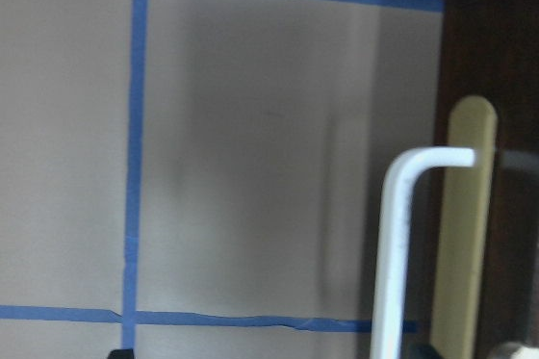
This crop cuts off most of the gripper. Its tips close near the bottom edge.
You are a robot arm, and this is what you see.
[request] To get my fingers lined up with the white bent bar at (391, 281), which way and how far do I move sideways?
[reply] The arm's lateral step to align the jaws with the white bent bar at (391, 281) is 0.053 m to the right.
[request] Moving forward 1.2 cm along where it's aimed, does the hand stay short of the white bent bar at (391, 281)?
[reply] yes
